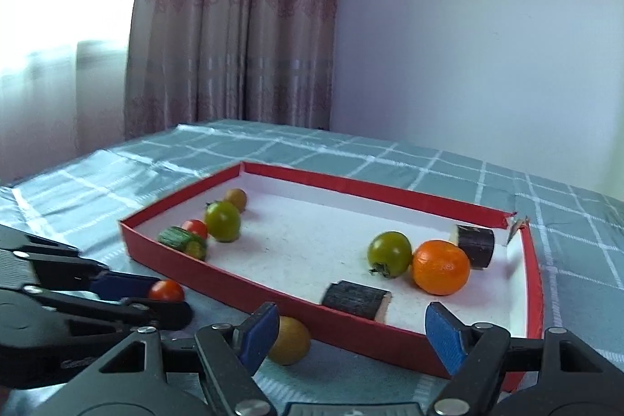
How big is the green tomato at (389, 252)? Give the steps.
Physical span ≈ 3.5 cm
Edges: (389, 231), (389, 277)
Span in pixels = 277 - 231 = 46 px
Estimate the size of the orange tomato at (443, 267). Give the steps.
Physical span ≈ 4.4 cm
Edges: (411, 267), (470, 267)
Span in pixels = 470 - 411 = 59 px
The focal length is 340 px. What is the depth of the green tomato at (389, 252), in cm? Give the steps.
Depth = focal length × physical span / span in pixels = 340 × 3.5 / 46 = 25.9 cm
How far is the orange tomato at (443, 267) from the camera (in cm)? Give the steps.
Depth = focal length × physical span / span in pixels = 340 × 4.4 / 59 = 25.4 cm
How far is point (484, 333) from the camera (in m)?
0.089
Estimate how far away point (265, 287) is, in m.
0.186
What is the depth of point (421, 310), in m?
0.233
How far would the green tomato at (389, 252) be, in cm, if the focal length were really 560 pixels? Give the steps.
Depth = focal length × physical span / span in pixels = 560 × 3.5 / 46 = 42.6 cm
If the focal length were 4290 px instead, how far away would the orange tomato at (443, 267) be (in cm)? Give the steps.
Depth = focal length × physical span / span in pixels = 4290 × 4.4 / 59 = 319.9 cm
